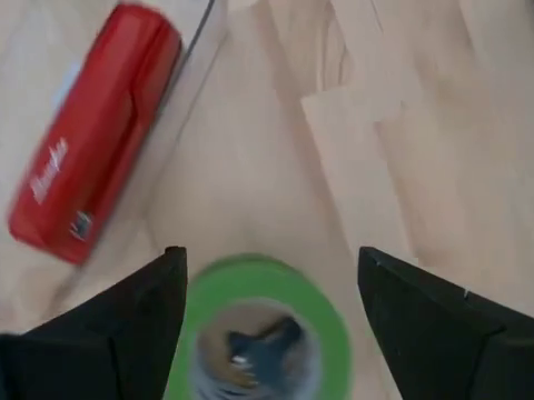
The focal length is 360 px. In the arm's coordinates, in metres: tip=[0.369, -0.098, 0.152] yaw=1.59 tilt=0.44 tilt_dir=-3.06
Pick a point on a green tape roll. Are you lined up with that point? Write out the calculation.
Green tape roll: pixel (257, 322)
Spot straight below the gripper: (263, 248)
Offset right in the picture ≈ -0.005 m
Offset up in the picture ≈ -0.055 m
Picture right, in the arm's axes = (cos(yaw), sin(yaw)) = (cos(1.59), sin(1.59)) = (-0.019, 1.000)
Picture up, in the arm's axes = (-sin(yaw), cos(yaw)) = (-1.000, -0.019)
Move = offset right × picture right + offset up × picture up = -0.005 × (-0.019, 1.000) + (-0.055) × (-1.000, -0.019) = (0.055, -0.004) m
Target = tip + move = (0.369, -0.098) + (0.055, -0.004) = (0.424, -0.102) m
Length of the move = √(0.055² + (-0.004)²) = 0.055 m
Lined up (within 0.02 m)? 0.055 ≥ 0.02, so no
